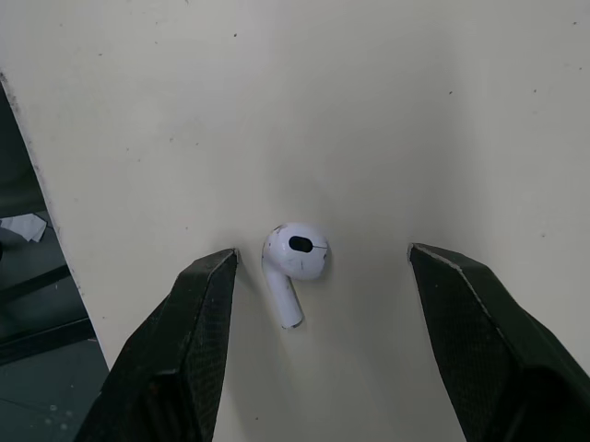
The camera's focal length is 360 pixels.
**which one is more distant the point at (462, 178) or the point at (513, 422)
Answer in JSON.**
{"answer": "point at (462, 178)"}

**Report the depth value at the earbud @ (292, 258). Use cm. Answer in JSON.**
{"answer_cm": 10.2}

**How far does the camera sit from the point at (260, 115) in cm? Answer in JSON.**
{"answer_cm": 10.0}

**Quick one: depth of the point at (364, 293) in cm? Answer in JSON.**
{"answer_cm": 10.8}

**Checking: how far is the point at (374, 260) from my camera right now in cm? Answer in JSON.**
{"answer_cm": 10.7}

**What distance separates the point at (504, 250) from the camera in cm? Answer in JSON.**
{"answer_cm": 10.9}

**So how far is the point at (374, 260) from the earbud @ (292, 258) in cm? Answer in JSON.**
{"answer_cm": 2.5}

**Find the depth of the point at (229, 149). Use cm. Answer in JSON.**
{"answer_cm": 10.1}

